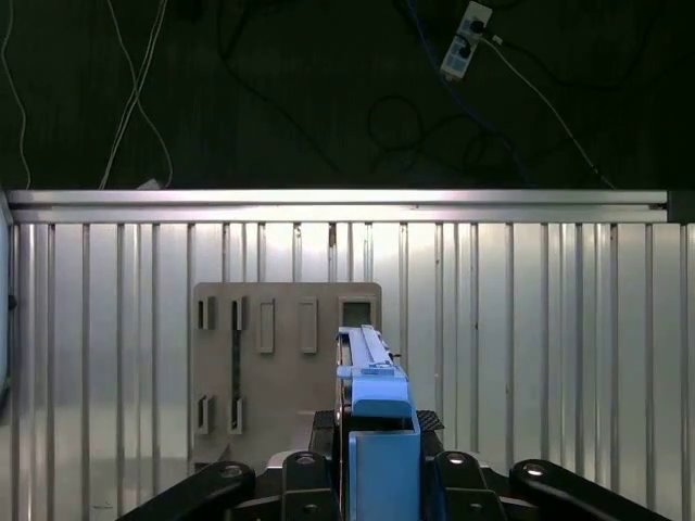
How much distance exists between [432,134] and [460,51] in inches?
10.62

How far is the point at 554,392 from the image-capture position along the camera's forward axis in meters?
0.480

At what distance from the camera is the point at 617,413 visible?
48.0 cm

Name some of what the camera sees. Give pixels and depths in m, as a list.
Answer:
- disk (374, 404): 0.127 m
- fixture tray (278, 358): 0.474 m

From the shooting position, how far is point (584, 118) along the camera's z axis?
130.9cm

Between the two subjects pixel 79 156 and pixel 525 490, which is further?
pixel 79 156

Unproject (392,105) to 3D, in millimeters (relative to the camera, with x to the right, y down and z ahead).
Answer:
(145, -487, 1312)

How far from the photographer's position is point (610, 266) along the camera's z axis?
1.586 feet

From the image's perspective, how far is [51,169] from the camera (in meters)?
1.331

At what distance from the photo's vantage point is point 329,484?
0.326 feet

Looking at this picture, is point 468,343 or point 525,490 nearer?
point 525,490

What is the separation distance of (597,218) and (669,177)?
1104 millimetres

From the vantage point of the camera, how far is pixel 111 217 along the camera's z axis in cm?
48.4

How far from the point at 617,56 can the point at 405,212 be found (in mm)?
1276

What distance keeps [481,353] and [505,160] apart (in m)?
0.984

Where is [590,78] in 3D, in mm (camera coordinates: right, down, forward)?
(755, -575, 1312)

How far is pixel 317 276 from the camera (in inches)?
19.02

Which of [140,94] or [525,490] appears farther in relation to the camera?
[140,94]
